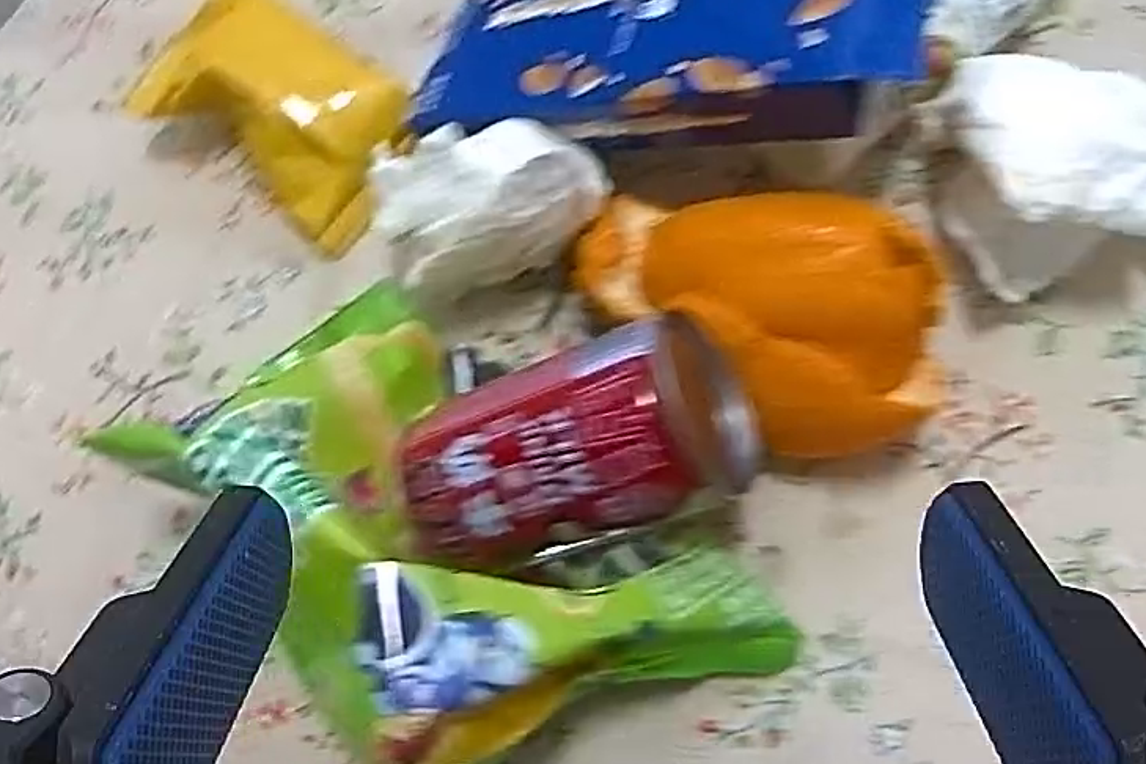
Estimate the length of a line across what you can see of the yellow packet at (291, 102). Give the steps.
Physical span ~ 5.7 cm
Edge pixels: (247, 162), (339, 38)
Span in the image = sqrt((339 - 247)**2 + (162 - 38)**2) = 154 px
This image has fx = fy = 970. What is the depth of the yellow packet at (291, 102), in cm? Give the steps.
Distance from the camera = focal length * physical span / span in the image = 970 * 5.7 / 154 = 35.9 cm
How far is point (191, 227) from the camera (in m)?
0.352
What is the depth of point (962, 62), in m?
0.303
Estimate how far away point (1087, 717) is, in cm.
7.1
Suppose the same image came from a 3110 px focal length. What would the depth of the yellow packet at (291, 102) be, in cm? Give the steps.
Distance from the camera = focal length * physical span / span in the image = 3110 * 5.7 / 154 = 115.1 cm
